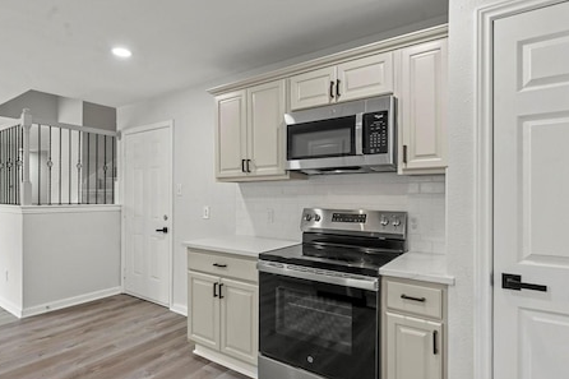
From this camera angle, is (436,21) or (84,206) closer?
(436,21)

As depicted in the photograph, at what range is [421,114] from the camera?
2114 mm

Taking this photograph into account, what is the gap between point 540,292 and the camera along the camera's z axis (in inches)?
60.7

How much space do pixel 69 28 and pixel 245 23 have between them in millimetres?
1272

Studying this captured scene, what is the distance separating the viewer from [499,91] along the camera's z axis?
5.38ft

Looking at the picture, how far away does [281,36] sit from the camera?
2.73 m

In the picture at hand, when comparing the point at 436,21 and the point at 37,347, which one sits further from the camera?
the point at 37,347

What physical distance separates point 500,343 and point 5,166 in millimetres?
5545

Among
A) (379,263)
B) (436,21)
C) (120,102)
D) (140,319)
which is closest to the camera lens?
(379,263)

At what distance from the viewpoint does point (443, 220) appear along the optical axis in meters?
2.35

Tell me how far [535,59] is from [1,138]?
19.0 ft

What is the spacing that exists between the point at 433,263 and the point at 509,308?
487 mm

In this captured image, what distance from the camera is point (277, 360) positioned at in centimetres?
229

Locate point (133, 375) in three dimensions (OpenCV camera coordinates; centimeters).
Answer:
(-112, 138, 256)

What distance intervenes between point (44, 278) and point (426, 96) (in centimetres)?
418

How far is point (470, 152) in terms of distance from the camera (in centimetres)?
169

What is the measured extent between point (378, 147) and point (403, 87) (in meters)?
0.37

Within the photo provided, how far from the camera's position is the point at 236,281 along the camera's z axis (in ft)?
8.44

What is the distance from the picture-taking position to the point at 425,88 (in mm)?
2098

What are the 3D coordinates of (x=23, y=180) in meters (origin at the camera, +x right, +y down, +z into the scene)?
(-2.91, -0.10, 3.87)

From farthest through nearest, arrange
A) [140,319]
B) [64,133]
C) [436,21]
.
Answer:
[64,133], [140,319], [436,21]

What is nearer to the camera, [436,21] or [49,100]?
[436,21]

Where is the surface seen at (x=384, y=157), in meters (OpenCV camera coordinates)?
(0.60, -0.19, 2.21)
